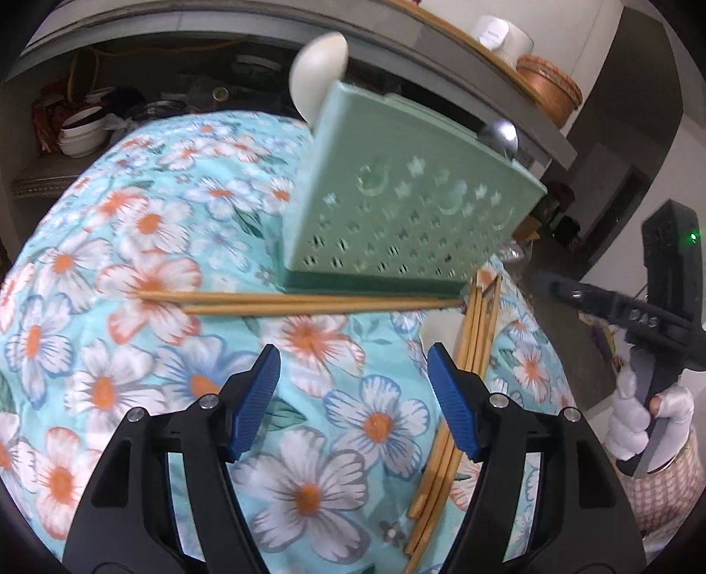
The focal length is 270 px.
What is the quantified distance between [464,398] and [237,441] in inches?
2.88

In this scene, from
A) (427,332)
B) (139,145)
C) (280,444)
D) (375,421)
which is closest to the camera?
(280,444)

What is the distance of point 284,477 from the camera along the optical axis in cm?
10.0

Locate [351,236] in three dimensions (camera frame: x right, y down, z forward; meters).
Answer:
(-0.002, -0.028, 0.168)

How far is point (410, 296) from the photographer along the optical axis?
0.226m

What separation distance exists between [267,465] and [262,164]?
27.8 cm

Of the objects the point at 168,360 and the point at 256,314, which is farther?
the point at 256,314

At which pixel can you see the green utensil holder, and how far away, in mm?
[397,212], 160 mm

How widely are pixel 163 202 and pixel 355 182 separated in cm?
15.4

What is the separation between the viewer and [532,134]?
0.467 metres

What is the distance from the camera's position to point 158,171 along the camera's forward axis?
7.74 inches

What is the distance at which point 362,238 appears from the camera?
17.1cm

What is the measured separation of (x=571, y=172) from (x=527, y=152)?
4.470 metres

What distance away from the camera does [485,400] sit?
76 millimetres

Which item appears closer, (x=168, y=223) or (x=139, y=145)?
(x=168, y=223)

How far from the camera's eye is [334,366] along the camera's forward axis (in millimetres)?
156

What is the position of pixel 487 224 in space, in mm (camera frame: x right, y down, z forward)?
(102, -43, 187)

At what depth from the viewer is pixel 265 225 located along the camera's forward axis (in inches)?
8.52

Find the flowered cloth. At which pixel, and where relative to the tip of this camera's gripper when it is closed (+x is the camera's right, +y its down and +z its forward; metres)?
(132, 247), offset (-0.146, -0.057, 0.003)
